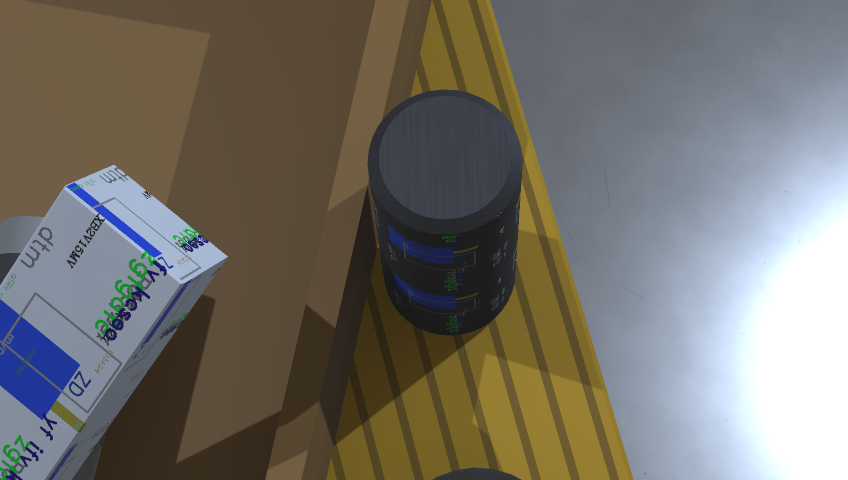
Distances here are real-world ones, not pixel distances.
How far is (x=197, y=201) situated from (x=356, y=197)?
103 millimetres

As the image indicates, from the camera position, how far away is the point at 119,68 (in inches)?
32.18

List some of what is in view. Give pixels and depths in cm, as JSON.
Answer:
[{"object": "can", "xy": [447, 209], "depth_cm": 65.5}]

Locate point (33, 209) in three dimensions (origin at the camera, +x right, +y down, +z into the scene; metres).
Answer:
(-0.160, -0.013, 0.798)

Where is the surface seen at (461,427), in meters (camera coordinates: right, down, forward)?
(0.015, 0.074, 0.768)

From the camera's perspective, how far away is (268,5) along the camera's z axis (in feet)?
2.71

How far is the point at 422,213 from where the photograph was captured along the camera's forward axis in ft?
2.15

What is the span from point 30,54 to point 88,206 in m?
0.22

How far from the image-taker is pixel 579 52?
5.257 ft

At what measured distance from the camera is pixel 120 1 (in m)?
0.83

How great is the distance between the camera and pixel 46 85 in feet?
2.68

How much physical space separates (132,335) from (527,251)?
0.703 ft

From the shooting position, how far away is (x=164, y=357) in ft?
2.55

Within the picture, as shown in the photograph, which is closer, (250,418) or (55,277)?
(55,277)

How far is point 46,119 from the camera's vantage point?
2.660 feet

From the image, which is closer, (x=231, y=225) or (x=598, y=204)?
(x=231, y=225)

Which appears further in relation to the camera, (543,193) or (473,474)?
(543,193)

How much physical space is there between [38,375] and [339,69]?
22.9 centimetres
